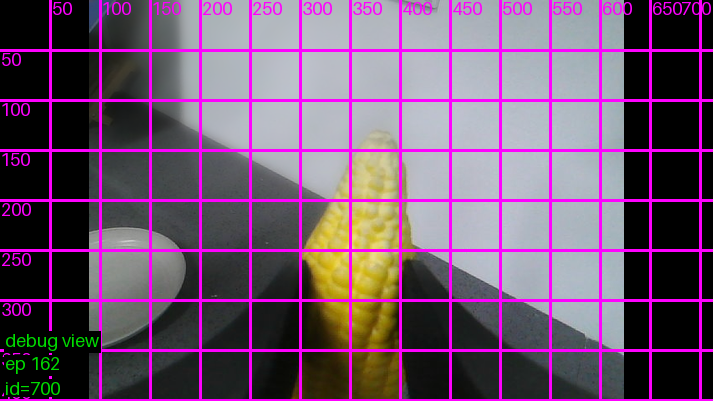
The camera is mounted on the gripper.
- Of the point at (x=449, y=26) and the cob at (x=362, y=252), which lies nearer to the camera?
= cob at (x=362, y=252)
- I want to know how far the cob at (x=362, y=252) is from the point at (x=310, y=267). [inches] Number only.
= 0.6
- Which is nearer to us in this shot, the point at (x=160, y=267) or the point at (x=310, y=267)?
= point at (x=310, y=267)
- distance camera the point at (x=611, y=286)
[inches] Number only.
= 22.0
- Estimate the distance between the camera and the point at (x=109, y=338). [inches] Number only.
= 19.9
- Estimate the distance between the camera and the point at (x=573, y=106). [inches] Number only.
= 20.3
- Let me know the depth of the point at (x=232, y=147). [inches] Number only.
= 36.7
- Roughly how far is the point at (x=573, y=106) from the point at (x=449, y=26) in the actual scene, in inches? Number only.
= 7.6
